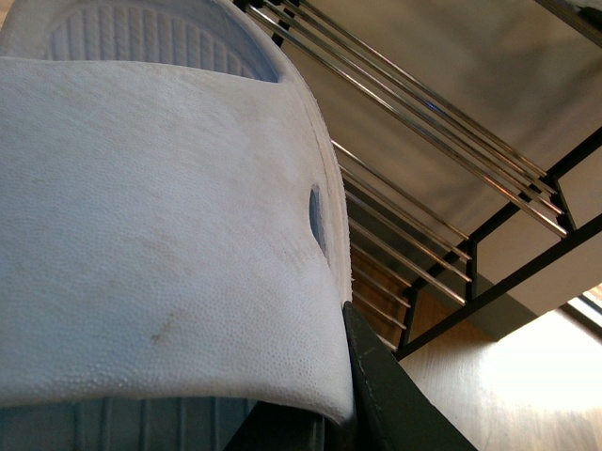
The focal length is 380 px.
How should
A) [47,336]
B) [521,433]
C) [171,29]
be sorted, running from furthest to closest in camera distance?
[521,433]
[171,29]
[47,336]

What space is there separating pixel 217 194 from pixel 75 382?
0.113 feet

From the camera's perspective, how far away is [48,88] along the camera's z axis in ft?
0.207

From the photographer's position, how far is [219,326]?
56 millimetres

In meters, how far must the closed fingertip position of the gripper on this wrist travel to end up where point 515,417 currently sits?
0.843

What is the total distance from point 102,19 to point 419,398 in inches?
5.41

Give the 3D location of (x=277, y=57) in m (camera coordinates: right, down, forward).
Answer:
(-0.007, -0.052, 0.114)

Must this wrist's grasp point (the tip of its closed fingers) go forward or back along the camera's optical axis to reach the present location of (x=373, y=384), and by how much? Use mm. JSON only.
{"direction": "back", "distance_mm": 35}

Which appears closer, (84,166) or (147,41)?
(84,166)

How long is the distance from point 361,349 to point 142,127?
0.057 metres

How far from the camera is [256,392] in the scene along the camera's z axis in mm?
57

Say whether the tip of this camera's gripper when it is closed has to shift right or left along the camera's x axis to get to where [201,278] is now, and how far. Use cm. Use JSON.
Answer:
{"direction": "left", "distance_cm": 2.3}

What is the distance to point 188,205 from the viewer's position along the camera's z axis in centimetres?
6.0

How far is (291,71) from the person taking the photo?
4.44 inches

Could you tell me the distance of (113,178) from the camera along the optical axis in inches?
2.29

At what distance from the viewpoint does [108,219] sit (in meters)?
0.056

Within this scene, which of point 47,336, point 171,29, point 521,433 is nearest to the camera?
point 47,336

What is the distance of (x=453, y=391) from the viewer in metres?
0.727

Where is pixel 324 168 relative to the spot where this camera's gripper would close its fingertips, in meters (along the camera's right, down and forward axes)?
(-0.001, -0.040, 0.006)

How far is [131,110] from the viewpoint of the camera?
0.211 ft

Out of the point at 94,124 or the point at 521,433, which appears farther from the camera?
the point at 521,433

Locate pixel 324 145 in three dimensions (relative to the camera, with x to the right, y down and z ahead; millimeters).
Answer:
(7, -26, 114)

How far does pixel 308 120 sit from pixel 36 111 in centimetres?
6.6

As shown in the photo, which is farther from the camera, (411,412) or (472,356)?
(472,356)

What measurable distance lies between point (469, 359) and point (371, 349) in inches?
33.24

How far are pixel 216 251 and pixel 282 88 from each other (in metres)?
0.058

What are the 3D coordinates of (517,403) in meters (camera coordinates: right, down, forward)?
(0.448, 0.360, 0.768)
